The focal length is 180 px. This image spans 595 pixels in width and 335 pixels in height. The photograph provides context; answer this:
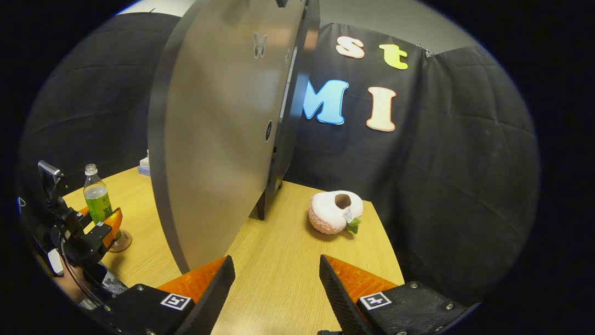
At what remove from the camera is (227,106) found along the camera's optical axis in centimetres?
14.1

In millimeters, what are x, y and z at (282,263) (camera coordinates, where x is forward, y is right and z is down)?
(349, -30, 251)

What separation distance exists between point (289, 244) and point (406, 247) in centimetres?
70.5

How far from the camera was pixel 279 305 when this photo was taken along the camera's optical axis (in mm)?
230

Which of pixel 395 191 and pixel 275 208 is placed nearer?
pixel 275 208

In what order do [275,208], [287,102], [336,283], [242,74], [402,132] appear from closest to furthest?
[336,283] < [242,74] < [287,102] < [275,208] < [402,132]

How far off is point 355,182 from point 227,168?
0.832 metres

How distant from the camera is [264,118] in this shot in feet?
0.913

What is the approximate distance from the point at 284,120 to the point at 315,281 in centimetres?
42.2

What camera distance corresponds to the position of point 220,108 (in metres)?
0.131

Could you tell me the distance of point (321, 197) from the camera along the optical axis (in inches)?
21.13

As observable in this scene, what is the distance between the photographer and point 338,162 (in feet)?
2.959

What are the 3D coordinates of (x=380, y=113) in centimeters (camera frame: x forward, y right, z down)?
(85.0, 46.4, -33.8)

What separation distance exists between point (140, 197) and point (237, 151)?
0.519 meters

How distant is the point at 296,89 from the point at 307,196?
489 mm

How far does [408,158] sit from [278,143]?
30.86 inches

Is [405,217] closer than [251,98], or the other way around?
[251,98]

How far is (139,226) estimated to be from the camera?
0.975 ft

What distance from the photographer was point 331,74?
0.853 metres

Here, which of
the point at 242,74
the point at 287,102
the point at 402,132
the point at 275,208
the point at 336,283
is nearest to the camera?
the point at 336,283

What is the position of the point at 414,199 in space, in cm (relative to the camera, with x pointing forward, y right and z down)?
(75.0, 61.8, 17.1)

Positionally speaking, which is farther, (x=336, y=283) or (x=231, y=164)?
(x=231, y=164)

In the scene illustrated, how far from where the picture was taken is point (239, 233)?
0.419 m
